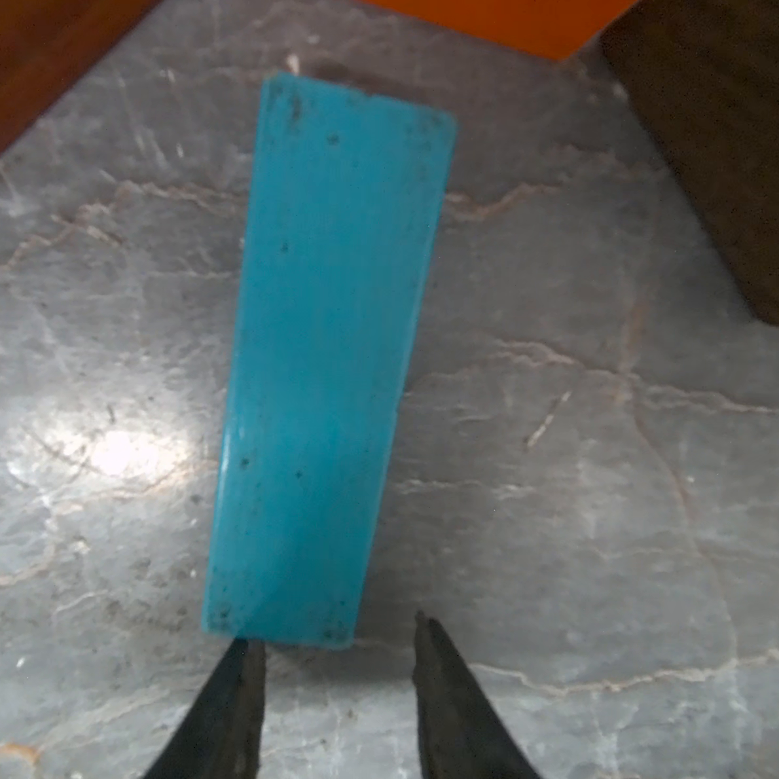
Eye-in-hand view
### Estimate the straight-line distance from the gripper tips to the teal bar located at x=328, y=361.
6 cm

